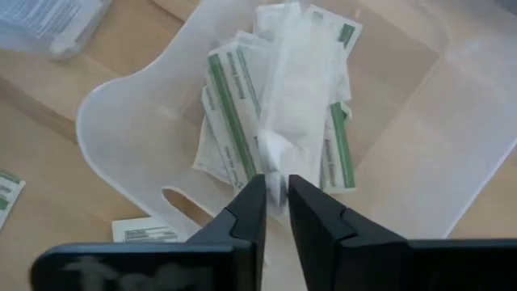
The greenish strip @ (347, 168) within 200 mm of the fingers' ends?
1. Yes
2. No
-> 1.
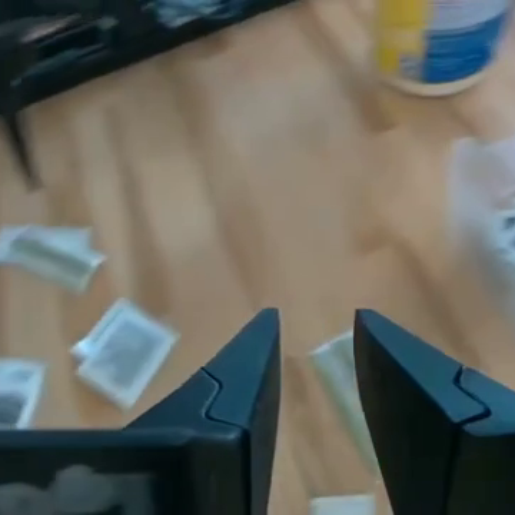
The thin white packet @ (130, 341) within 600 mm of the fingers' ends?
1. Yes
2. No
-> 1.
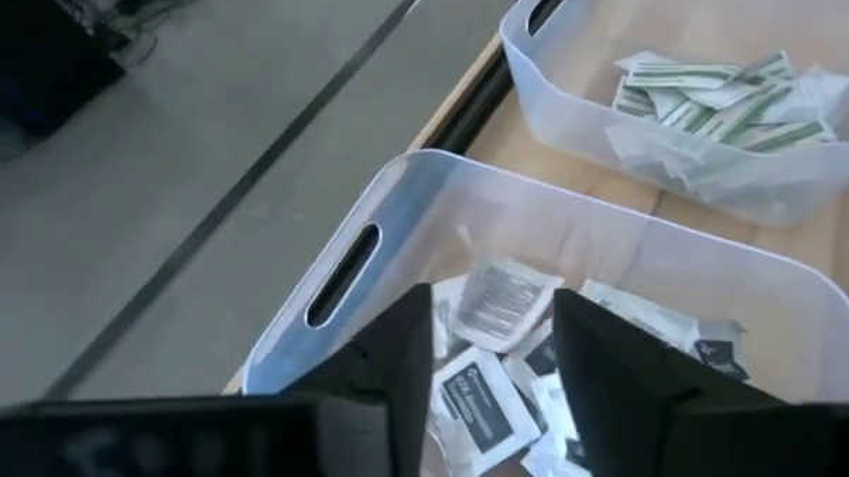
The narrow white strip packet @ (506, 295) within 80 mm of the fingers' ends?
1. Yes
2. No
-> 2.
